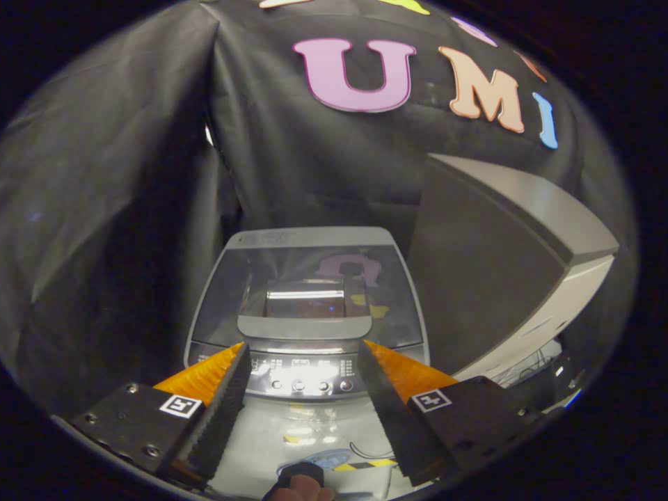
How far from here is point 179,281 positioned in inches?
14.64

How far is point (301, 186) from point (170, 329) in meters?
0.425

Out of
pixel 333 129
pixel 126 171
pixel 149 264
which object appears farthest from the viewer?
pixel 333 129

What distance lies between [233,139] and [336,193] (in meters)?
0.245

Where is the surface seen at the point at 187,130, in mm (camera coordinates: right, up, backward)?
(-265, 269, -307)

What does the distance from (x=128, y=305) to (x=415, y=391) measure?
1.361 ft

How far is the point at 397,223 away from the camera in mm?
500

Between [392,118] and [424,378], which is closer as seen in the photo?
[424,378]

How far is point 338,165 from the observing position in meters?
0.424

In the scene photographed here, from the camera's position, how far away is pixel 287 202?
0.462m

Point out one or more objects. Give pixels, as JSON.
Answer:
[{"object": "grey top-loading washing machine", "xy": [307, 306]}, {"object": "pale floor", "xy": [273, 431]}]

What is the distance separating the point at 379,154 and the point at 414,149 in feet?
0.262

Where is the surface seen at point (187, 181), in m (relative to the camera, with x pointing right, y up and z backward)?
(-0.272, 0.156, -0.349)

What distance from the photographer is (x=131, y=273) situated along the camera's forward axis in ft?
0.874

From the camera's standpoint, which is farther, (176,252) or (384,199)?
(384,199)

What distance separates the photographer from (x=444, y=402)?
0.059 metres

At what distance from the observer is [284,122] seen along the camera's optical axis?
36.3cm

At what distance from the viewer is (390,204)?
476mm
